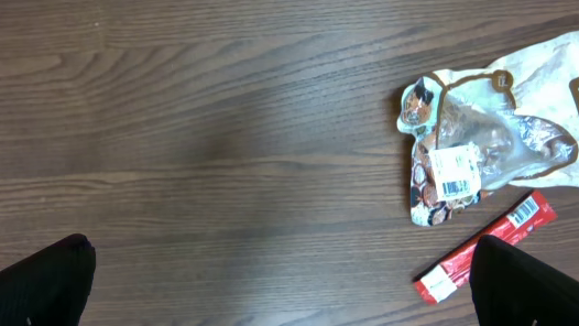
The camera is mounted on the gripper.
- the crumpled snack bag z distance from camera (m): 0.342
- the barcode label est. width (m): 0.044
